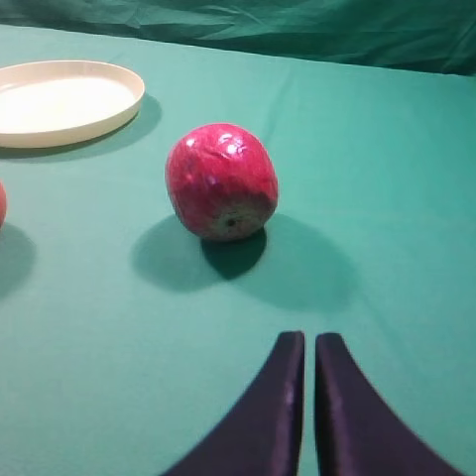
Judged by distance to the camera, the yellow plate at pixel column 62, row 99 versus the apple is farther.
Since the yellow plate at pixel column 62, row 99 won't move, the apple must go to the left in the image to meet it.
In image terms, the vertical direction the apple must move to reach the yellow plate at pixel column 62, row 99 is up.
